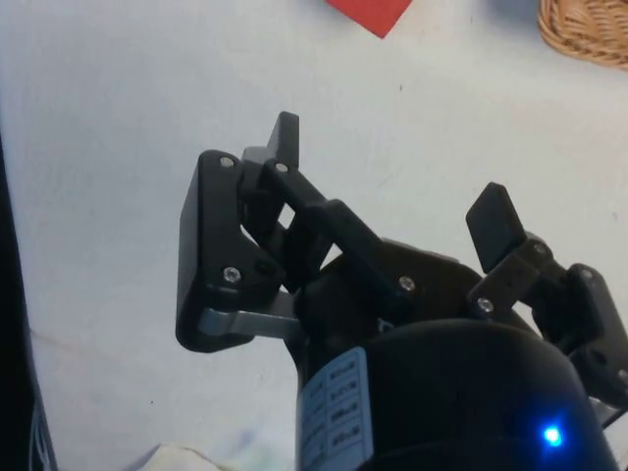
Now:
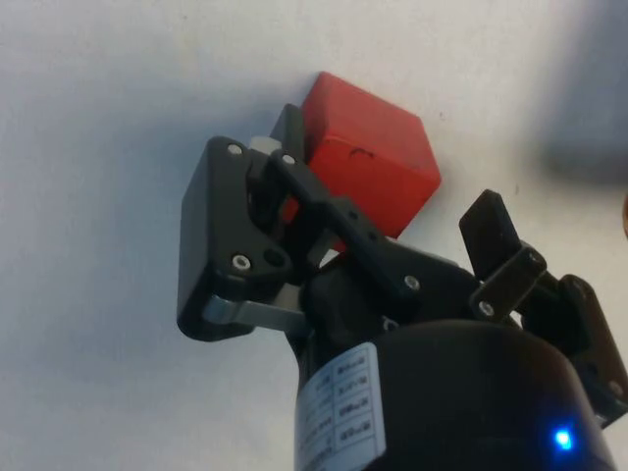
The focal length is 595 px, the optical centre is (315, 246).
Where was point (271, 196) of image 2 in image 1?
moved
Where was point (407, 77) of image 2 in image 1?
out of view
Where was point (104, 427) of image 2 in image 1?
[148, 210]
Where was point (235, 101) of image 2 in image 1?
out of view
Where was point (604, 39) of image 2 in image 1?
out of view
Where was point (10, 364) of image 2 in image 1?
[90, 138]
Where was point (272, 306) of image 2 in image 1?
moved
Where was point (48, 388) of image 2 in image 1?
[113, 165]
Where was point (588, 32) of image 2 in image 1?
out of view
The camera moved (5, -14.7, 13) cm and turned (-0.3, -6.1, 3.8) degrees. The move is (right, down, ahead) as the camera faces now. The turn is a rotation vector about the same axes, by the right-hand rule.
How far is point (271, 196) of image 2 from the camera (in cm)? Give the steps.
Same point in image 1: it moved, so can't triangulate
Estimated depth ≈ 18.6 cm
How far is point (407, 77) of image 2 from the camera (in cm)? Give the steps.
Same point in image 1: out of view, so can't triangulate
Estimated depth ≈ 25.1 cm
